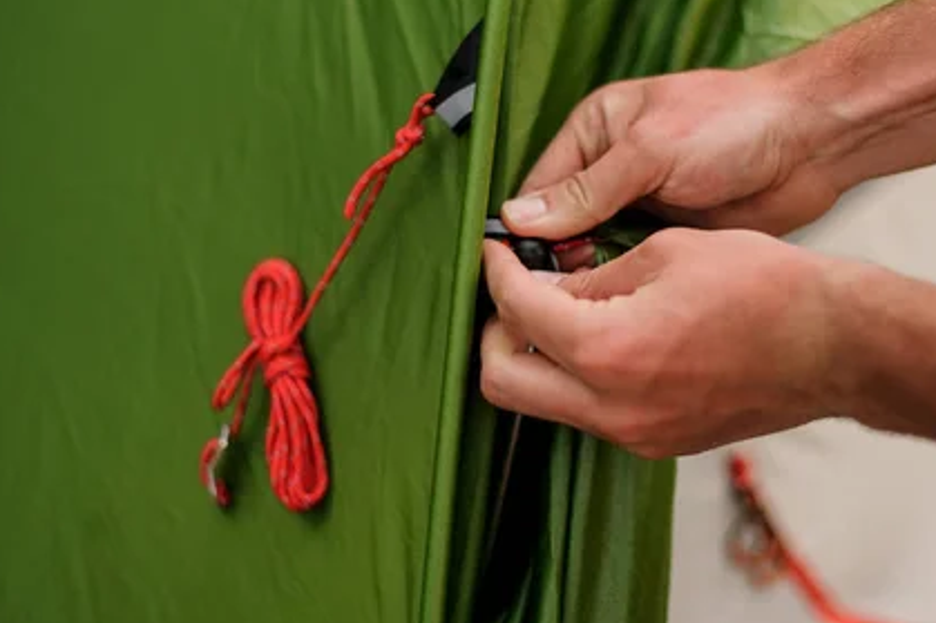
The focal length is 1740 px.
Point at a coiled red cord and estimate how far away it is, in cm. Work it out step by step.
Pixel: (284, 349)
Opposite edges: (226, 505), (423, 94)
Span in the image = √((423 - 226)² + (505 - 94)²) = 456 px
Physical span ≈ 17.8 cm
Depth = focal length · physical span / span in the image = 1740 · 17.8 / 456 = 67.9 cm
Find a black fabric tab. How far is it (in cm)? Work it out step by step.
Pixel: (459, 83)
Opposite edges: (450, 128), (474, 25)
Span in the image = √((474 - 450)² + (128 - 25)²) = 106 px
Physical span ≈ 3.9 cm
Depth = focal length · physical span / span in the image = 1740 · 3.9 / 106 = 64.0 cm
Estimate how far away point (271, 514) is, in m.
0.692
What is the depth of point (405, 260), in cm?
68.2
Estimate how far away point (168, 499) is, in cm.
71.7
